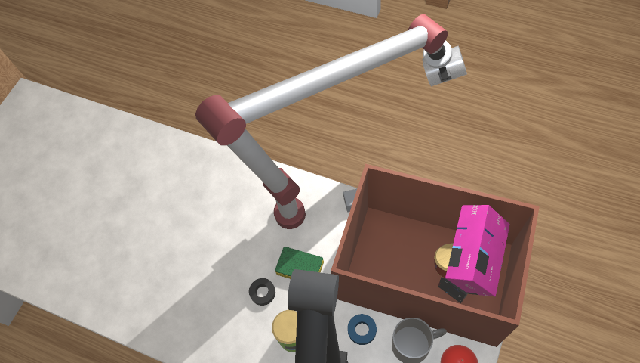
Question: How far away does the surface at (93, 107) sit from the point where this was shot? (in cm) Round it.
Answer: ~167 cm.

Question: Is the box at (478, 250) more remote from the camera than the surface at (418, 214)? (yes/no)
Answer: No.

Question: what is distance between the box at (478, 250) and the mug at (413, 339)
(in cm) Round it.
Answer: ~29 cm.

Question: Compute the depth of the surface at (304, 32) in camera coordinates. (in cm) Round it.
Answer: ~255 cm.

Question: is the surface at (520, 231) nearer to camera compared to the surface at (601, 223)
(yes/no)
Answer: Yes.

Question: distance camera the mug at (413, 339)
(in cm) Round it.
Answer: ~130 cm.

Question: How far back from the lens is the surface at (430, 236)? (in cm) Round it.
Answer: ~141 cm.

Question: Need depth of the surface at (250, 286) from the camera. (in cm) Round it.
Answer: ~137 cm.

